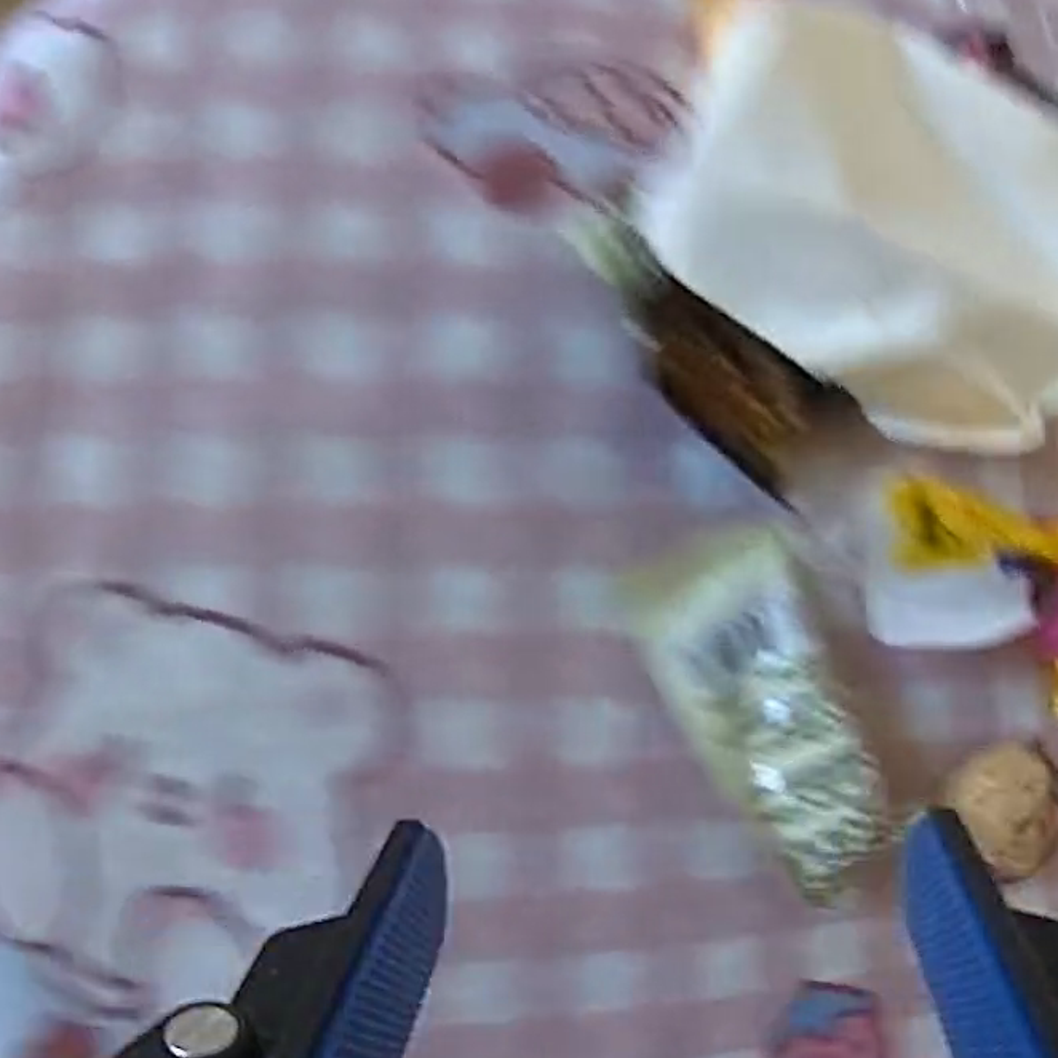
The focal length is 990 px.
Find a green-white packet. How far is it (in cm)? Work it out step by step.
Position in the image: (767, 737)
Edge pixels: (690, 545), (851, 868)
Apparent size = √((851 − 690)² + (868 − 545)²) = 361 px
Real size ≈ 7.4 cm
Distance = focal length × real size ÷ apparent size = 990 × 7.4 ÷ 361 = 20.3 cm
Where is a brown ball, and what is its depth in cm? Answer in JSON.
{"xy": [1007, 809], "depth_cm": 20.2}
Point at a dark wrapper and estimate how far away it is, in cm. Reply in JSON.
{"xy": [743, 385], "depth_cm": 18.3}
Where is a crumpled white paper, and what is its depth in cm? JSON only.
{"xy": [903, 242], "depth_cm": 15.5}
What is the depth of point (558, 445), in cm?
18.7
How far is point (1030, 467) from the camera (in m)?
0.223
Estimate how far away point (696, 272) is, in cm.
16.0
